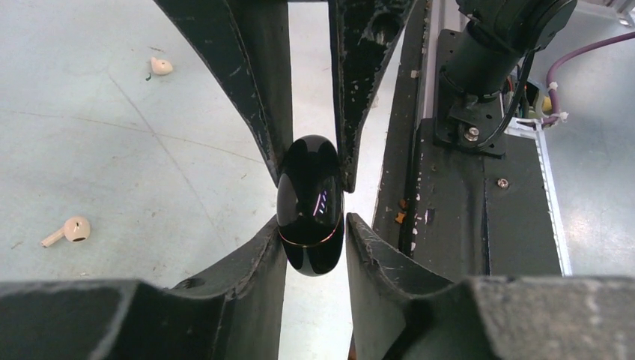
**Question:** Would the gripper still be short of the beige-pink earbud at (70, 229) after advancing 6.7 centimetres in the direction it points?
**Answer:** No.

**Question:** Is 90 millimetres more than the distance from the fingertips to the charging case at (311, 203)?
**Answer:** Yes.

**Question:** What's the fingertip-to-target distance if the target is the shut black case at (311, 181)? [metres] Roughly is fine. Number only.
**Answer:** 0.04

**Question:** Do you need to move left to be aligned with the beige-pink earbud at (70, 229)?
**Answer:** Yes.

